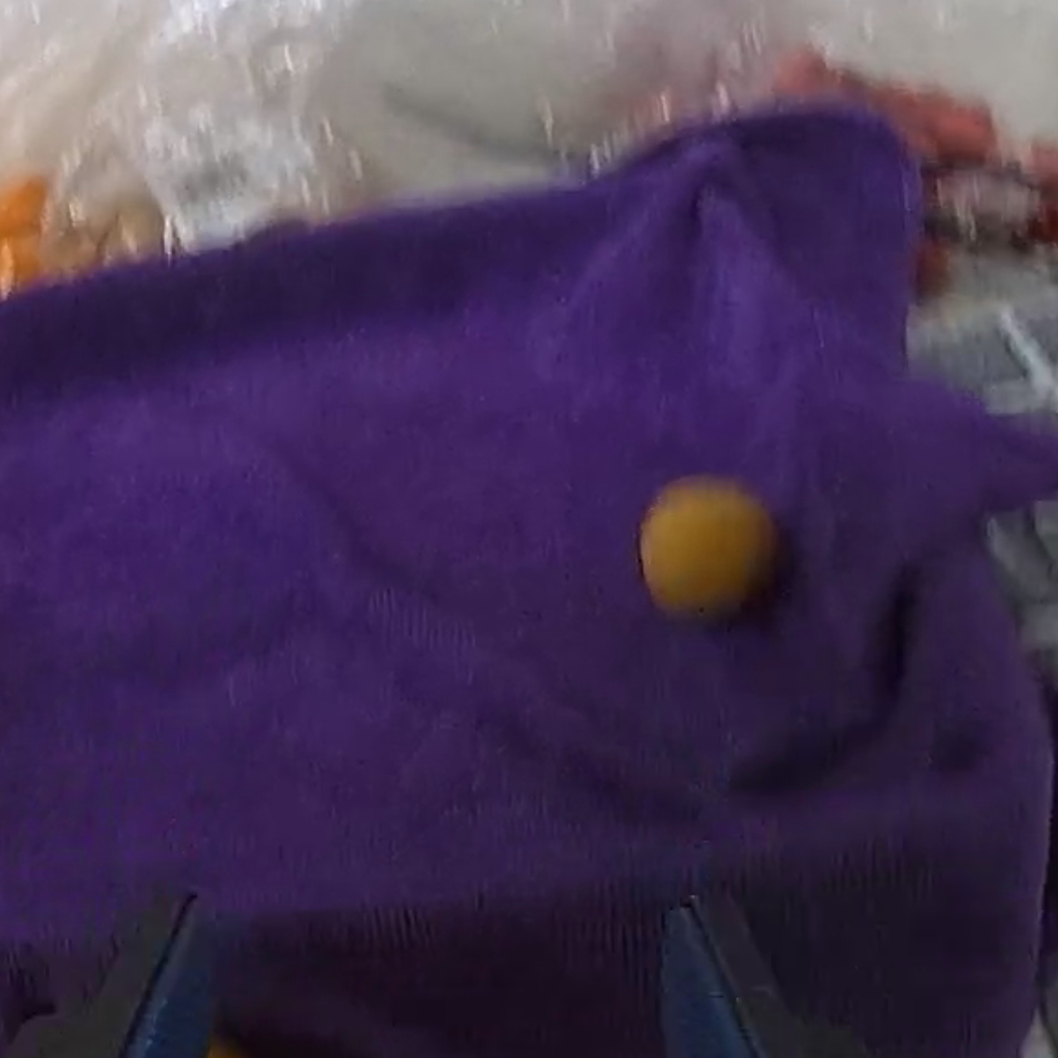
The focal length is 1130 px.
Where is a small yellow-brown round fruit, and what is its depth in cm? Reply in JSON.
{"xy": [706, 532], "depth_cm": 19.0}
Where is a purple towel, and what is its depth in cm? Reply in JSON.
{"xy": [238, 572], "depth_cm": 22.9}
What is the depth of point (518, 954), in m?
0.13
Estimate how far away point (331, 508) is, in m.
0.24
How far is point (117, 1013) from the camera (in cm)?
9.1
